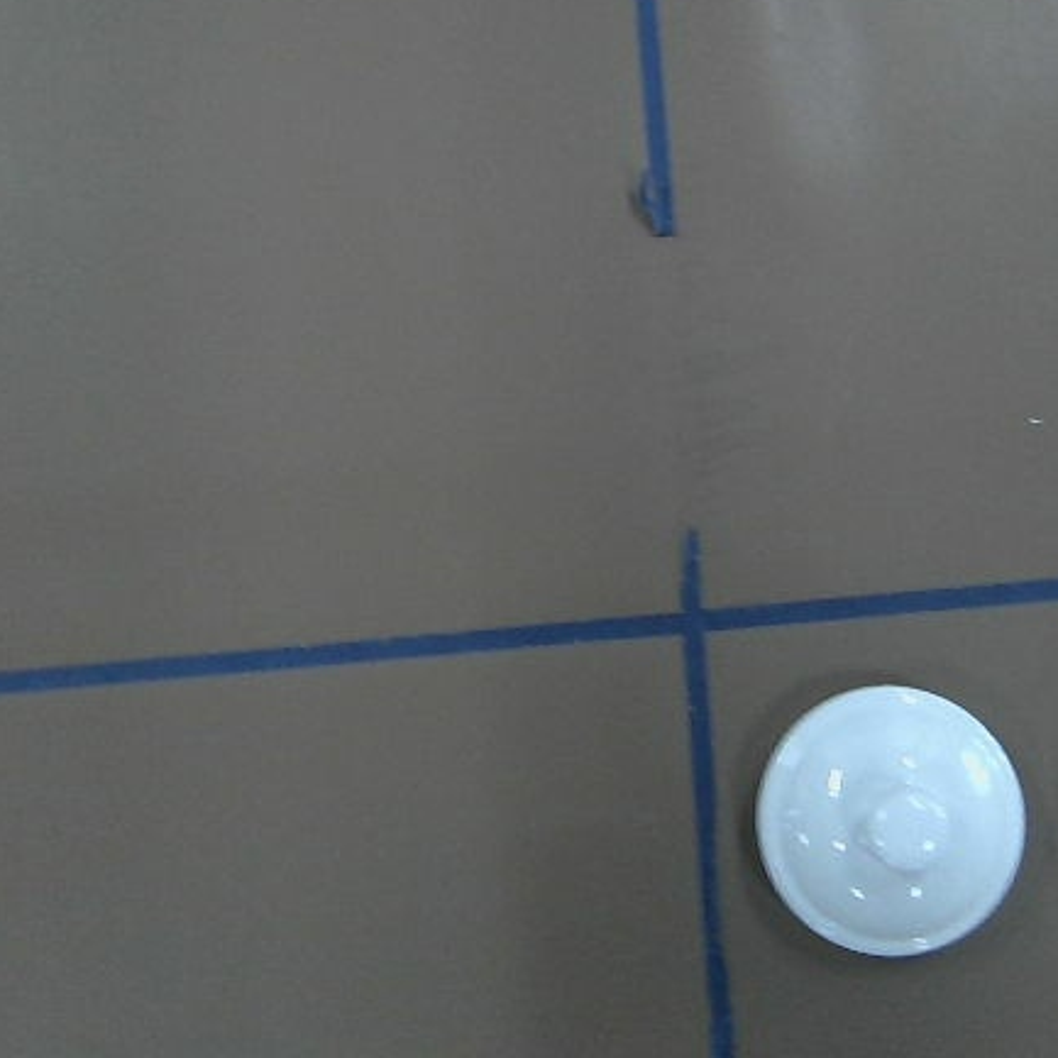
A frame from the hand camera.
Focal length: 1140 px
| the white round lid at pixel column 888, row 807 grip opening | 11 centimetres. |
